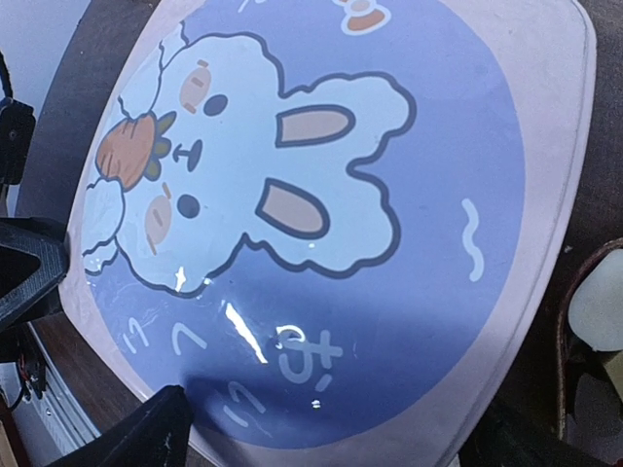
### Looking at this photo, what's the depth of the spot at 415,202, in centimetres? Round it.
It's 7 centimetres away.

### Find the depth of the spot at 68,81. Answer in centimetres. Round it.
Approximately 33 centimetres.

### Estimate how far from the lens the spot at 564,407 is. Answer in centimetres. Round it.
8 centimetres, roughly.

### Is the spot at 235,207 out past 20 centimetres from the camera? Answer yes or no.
No

